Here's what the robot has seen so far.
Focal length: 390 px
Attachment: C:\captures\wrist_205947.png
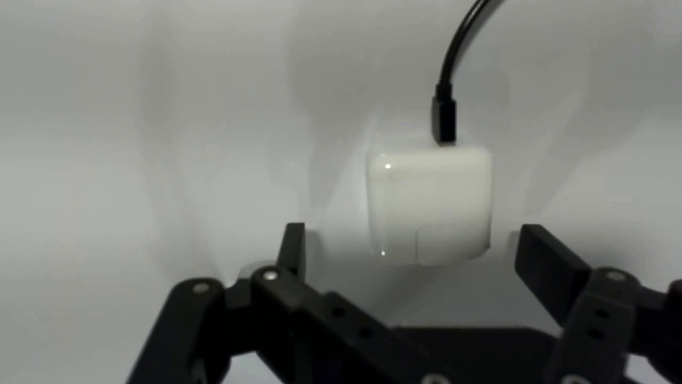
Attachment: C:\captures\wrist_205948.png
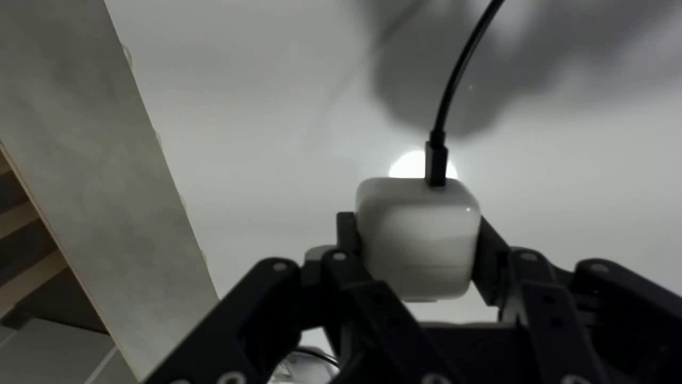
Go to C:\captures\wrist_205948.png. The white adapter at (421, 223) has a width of 4.2 cm.
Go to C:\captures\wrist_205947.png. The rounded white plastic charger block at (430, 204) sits 14.7 cm from the camera.
